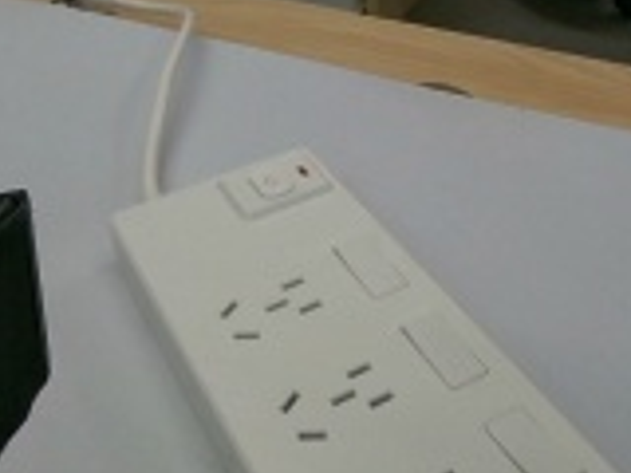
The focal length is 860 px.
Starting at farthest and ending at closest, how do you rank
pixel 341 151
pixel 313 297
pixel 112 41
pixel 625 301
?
pixel 112 41
pixel 341 151
pixel 625 301
pixel 313 297

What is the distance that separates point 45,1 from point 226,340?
1.239 ft

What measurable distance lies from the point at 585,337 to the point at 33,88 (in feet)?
0.996

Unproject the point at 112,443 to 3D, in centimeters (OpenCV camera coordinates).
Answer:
(-6.3, 6.5, 28.0)

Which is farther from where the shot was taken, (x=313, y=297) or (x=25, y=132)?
(x=25, y=132)

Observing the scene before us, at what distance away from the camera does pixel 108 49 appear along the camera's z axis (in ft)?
1.558

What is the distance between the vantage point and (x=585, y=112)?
44.1 cm

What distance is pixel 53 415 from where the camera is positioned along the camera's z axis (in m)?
0.289

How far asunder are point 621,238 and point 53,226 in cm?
23.2

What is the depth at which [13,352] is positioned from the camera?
0.090 m

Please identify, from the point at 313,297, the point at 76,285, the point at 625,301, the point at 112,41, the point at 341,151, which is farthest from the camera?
the point at 112,41

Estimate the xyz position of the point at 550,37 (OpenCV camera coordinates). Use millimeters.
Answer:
(479, -407, 1699)

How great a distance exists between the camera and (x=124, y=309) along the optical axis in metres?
0.324

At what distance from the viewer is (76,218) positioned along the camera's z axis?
0.365 m

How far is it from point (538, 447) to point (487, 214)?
0.435 ft

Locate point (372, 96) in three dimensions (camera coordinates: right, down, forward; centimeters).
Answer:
(2.9, -7.1, 42.5)

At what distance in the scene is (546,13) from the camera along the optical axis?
1.776 m

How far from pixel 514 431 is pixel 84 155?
9.54 inches

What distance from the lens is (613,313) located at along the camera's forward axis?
30.9 centimetres

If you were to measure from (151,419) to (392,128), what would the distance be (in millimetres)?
185

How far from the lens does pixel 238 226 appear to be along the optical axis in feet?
1.046

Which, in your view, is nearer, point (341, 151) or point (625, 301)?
point (625, 301)

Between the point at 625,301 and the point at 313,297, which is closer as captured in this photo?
the point at 313,297
